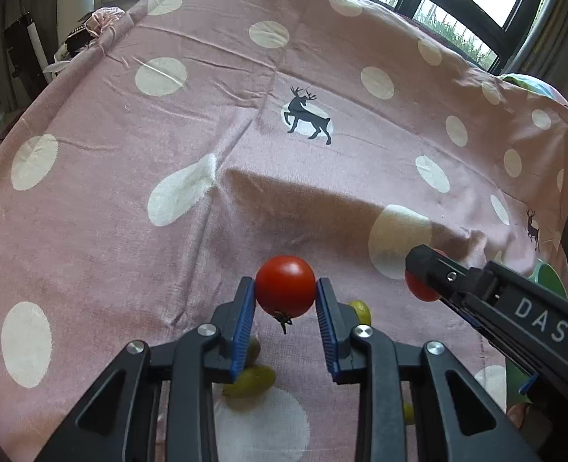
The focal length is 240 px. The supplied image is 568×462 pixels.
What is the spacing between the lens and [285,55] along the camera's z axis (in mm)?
293

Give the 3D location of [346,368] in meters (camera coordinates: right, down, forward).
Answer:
(0.019, 0.043, 0.065)

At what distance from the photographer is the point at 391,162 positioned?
27.4cm

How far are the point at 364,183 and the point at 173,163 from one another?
18.2 centimetres

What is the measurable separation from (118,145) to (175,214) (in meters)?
0.12

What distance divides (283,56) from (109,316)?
374 mm

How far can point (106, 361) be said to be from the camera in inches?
3.59

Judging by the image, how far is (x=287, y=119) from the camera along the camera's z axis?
0.26 m

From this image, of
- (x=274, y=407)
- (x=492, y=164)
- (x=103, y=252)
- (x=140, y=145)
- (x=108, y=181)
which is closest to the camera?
(x=274, y=407)

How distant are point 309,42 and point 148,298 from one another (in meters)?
0.41

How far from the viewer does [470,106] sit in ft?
1.17

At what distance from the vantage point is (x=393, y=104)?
332 millimetres

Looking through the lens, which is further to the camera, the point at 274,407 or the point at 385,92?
the point at 385,92

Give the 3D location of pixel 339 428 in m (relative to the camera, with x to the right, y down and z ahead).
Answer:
(0.035, 0.129, 0.116)

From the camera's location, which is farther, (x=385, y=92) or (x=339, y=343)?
(x=385, y=92)

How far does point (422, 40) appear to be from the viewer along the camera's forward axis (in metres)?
0.32

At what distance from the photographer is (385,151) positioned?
0.928ft

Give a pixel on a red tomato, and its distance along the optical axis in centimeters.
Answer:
(285,290), 11.0 centimeters
